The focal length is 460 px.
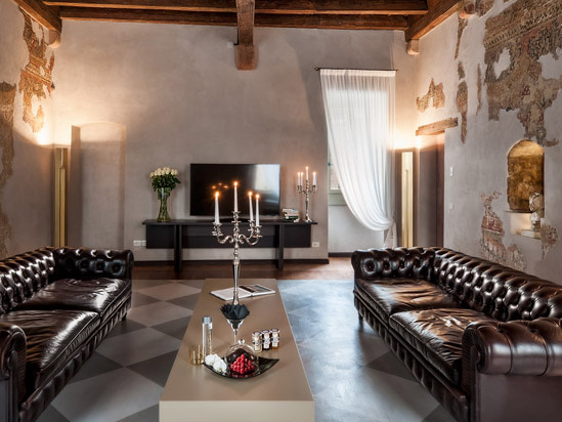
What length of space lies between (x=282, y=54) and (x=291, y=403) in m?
5.62

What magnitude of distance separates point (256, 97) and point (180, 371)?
506 centimetres

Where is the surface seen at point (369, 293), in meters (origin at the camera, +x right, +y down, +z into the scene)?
(0.69, 0.65, 3.81)

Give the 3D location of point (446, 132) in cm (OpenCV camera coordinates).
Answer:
(213, -105, 608)

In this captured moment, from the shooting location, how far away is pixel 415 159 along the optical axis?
22.4 ft

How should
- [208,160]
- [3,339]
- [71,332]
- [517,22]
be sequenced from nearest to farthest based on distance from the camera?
[3,339]
[71,332]
[517,22]
[208,160]

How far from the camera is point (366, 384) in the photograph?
304 centimetres

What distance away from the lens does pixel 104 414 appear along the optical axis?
2.53 m

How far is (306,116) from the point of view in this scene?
676 centimetres

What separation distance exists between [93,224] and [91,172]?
78 centimetres

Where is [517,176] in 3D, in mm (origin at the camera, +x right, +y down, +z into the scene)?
(2383, -376, 4857)

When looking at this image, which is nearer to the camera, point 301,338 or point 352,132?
point 301,338

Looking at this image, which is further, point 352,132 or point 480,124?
point 352,132

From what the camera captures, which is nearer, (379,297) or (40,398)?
(40,398)

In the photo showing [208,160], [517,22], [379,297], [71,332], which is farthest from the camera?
[208,160]

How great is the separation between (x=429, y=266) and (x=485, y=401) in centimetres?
210

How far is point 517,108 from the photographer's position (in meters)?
4.60

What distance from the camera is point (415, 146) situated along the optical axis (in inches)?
273

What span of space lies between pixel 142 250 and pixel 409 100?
457cm

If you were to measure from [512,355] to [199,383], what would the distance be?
139cm

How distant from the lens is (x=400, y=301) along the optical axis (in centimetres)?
346

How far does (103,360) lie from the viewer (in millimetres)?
3232

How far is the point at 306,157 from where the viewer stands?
682 centimetres
